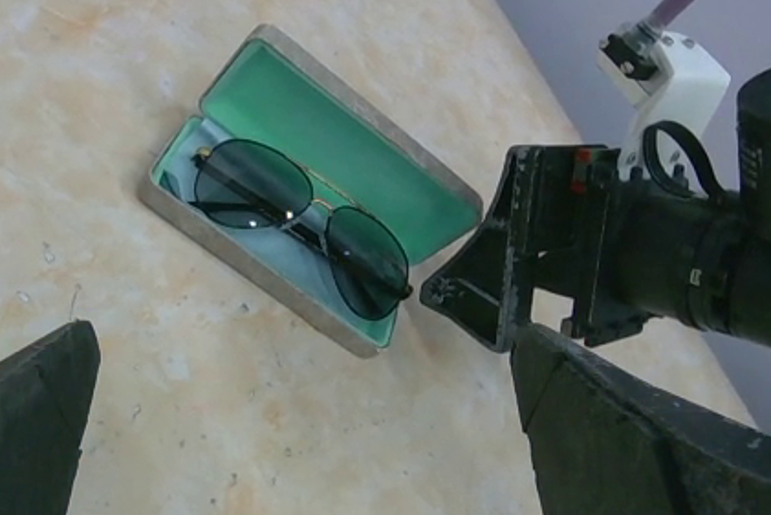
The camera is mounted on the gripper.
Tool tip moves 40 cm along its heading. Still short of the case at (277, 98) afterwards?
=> No
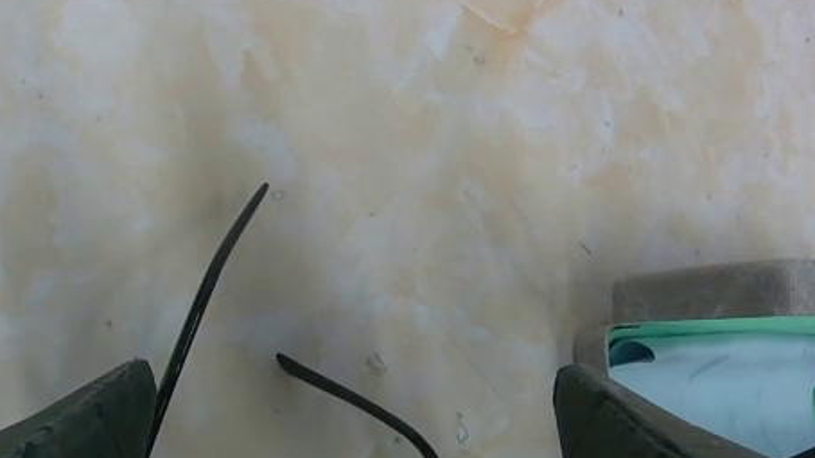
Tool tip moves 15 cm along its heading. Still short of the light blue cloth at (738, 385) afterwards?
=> No
